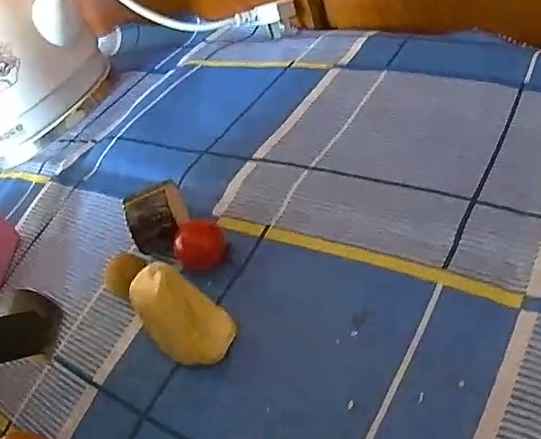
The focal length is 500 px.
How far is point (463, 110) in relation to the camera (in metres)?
0.28

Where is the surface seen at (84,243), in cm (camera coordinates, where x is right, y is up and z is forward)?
(-12.0, -1.0, 30.4)

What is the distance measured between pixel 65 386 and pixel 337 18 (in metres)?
0.36

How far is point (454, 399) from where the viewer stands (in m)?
0.16

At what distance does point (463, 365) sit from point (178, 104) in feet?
0.98

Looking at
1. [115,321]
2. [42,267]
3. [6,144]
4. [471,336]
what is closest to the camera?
[471,336]

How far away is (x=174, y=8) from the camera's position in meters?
0.51

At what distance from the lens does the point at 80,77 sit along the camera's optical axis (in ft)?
1.45

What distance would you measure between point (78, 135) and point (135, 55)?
0.15m

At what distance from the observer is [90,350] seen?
0.792 feet

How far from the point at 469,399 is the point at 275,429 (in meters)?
0.08

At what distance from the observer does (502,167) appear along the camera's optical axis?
9.30 inches

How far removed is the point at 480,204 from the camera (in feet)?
0.74

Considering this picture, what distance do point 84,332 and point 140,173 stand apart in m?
0.12

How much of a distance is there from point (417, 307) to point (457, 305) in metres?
0.02

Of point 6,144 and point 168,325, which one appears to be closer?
point 168,325

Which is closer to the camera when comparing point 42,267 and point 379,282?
point 379,282

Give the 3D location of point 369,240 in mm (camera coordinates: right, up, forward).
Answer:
(46, -9, 231)

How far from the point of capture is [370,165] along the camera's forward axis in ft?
0.88

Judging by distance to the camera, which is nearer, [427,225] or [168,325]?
[168,325]

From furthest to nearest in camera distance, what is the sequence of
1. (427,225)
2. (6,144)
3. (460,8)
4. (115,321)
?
(6,144) > (460,8) > (115,321) > (427,225)

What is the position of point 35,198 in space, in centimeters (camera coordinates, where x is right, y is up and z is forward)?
(-19.0, 2.6, 37.1)

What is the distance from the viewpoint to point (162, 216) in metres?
0.25
